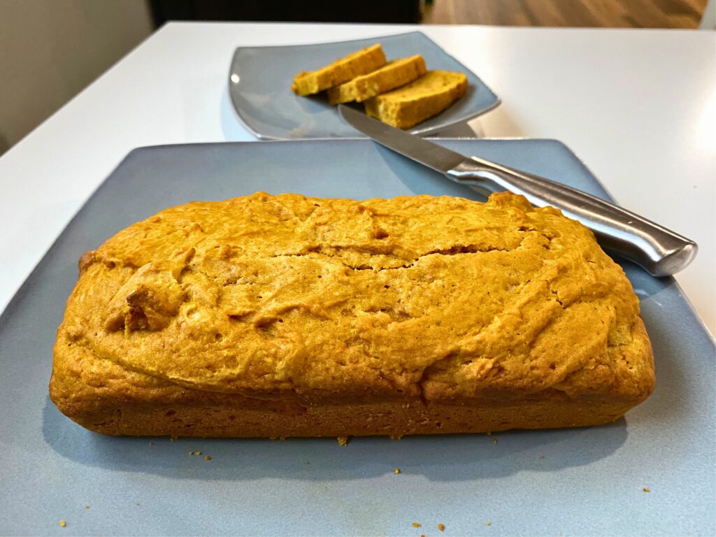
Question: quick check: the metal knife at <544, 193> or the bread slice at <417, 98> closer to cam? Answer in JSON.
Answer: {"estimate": "metal knife"}

